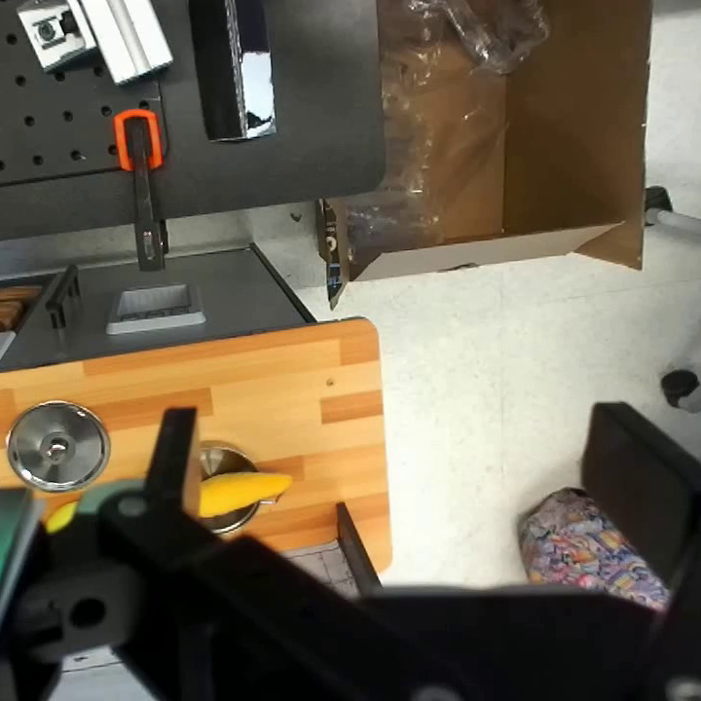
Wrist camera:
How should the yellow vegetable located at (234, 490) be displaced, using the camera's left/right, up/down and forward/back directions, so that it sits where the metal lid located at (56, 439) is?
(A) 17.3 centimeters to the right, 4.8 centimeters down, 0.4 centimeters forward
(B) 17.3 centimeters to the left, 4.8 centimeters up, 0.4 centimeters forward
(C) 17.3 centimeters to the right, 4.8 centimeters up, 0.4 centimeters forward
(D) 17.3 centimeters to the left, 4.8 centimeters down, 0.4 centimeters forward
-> B
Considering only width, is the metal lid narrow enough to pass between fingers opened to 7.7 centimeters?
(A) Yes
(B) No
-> B
